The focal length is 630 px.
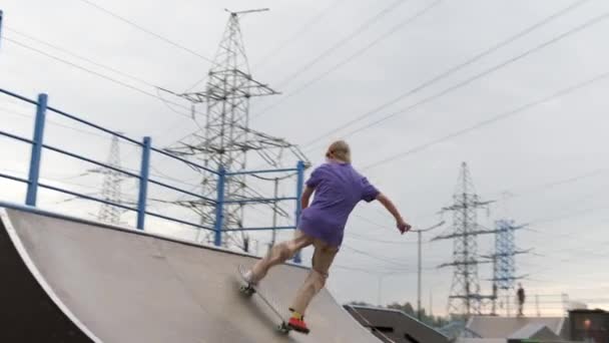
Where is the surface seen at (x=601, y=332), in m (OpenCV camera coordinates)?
(8.70, 4.71, 18.33)

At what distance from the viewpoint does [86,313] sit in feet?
11.8

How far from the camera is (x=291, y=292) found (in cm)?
593

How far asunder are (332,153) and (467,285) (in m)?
56.0

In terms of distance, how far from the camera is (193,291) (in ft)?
15.5

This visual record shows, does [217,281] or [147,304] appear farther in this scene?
[217,281]

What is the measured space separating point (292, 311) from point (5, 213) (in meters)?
2.14

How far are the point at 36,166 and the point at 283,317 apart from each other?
230 centimetres

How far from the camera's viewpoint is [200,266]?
520 cm

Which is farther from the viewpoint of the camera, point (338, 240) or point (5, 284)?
point (338, 240)

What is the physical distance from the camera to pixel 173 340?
393 centimetres

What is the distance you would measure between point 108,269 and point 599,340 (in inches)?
699

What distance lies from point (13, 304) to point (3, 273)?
0.20 meters

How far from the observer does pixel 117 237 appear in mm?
4613

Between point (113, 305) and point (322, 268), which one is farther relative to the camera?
point (322, 268)

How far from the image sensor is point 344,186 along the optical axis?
16.2ft

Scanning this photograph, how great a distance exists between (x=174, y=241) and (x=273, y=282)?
1094 mm

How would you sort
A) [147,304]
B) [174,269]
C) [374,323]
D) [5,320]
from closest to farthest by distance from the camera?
[5,320]
[147,304]
[174,269]
[374,323]

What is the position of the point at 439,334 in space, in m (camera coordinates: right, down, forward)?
(2.07, 2.50, 9.60)

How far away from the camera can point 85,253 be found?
13.7 feet

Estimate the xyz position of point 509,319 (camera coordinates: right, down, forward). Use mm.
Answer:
(9771, 7047, 29828)

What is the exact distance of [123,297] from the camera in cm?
402

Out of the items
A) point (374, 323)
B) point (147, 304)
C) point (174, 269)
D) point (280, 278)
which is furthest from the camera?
point (374, 323)
